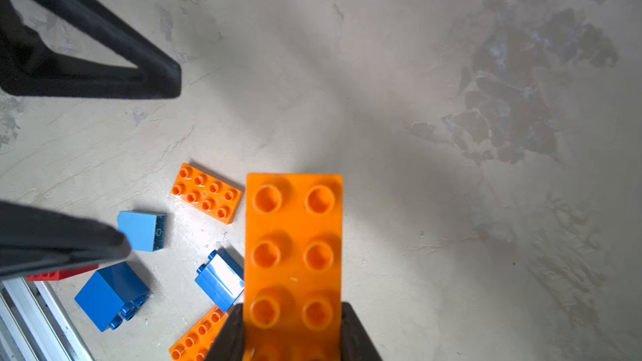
Q1. Is the blue brick at <114, 293> right of the gripper or left of it?
A1. left

Q2. With 0.12 meters more along my pointing direction, would I still be short of the blue brick at <114, 293>? (yes/no)
A2. No

Q3. The distance from the gripper fingertips to the orange brick at <293, 204> is what, in metres?
A3. 0.044

